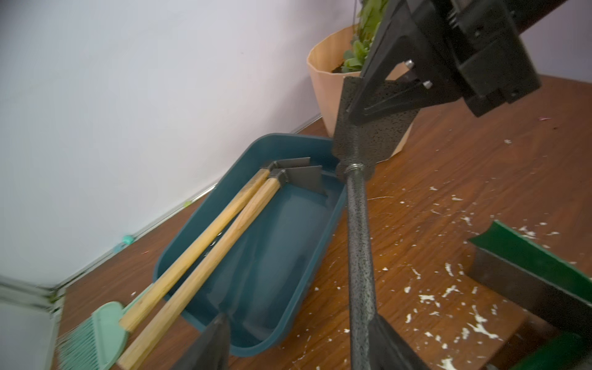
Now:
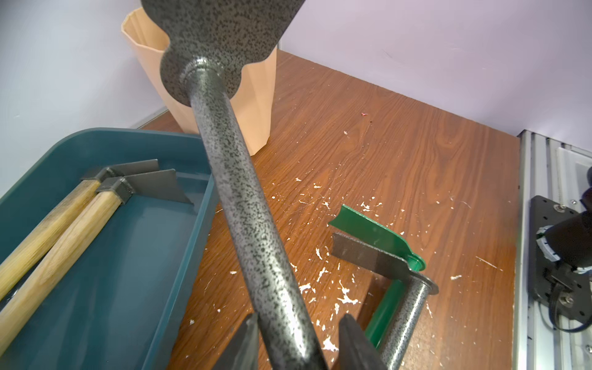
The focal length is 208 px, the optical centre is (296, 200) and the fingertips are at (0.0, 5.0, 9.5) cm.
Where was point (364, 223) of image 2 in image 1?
[523, 248]
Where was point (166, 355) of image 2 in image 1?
[298, 306]
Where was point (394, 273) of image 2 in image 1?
[568, 321]
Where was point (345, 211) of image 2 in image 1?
[495, 230]
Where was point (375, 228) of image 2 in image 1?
[541, 257]
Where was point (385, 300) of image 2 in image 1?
[544, 351]
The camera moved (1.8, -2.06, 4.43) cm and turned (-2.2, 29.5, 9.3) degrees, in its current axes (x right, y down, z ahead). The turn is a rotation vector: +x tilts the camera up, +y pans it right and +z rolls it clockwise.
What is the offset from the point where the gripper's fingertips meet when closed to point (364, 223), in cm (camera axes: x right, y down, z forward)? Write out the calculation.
In image 1: (523, 248)
Lens distortion: small, but non-square pixels can throw off triangulation
Depth by eye ≈ 27.2 cm
Right of the camera ≈ 8.9 cm
Down from the camera ≈ 2.7 cm
Offset = (right, down, depth) - fingertips = (8.9, 2.7, 27.2) - (0.0, 5.0, 9.5) = (8.9, -2.3, 17.7) cm
Is that point where the fingertips would close? no
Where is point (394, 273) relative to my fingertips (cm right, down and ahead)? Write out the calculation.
In image 1: (568, 321)
Lens distortion: small, but non-square pixels can throw off triangulation
Depth by eye ≈ 25.5 cm
Right of the camera ≈ 12.0 cm
Down from the camera ≈ 8.3 cm
Offset = (right, down, depth) - fingertips = (12.0, 8.3, 25.5) - (0.0, 5.0, 9.5) = (12.0, 3.3, 16.0) cm
Is that point where the fingertips would close? no
